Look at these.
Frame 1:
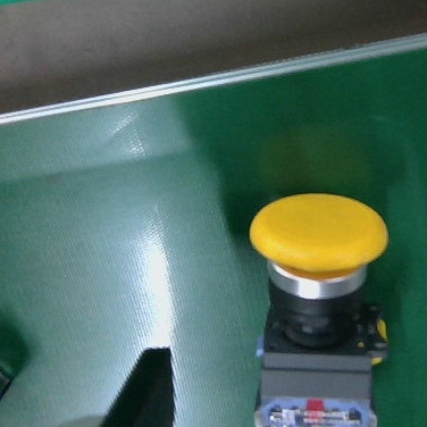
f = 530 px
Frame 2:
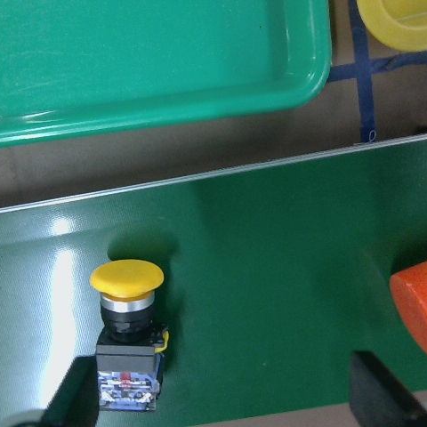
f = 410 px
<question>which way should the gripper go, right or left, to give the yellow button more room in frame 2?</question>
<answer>right</answer>
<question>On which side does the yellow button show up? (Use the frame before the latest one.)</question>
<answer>right</answer>
